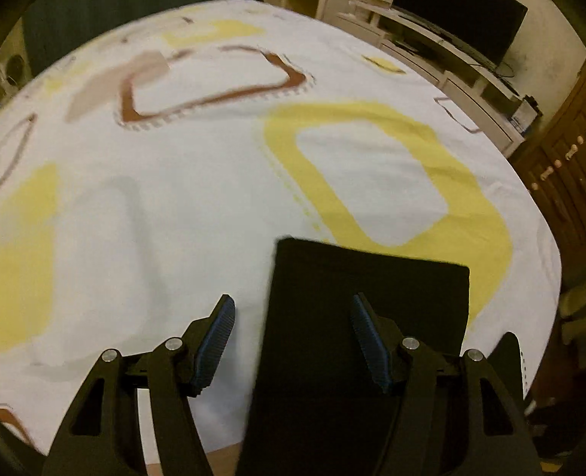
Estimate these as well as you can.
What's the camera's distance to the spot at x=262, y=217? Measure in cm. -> Estimated at 14.4 cm.
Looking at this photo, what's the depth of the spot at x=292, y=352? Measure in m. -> Its depth is about 0.109 m.
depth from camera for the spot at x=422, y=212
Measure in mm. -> It's 166 mm away.
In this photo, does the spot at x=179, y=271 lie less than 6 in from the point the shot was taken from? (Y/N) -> Y.
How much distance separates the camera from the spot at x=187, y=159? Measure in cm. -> The camera is 15.7 cm from the spot at x=187, y=159.
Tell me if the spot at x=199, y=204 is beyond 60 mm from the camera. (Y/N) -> Y.
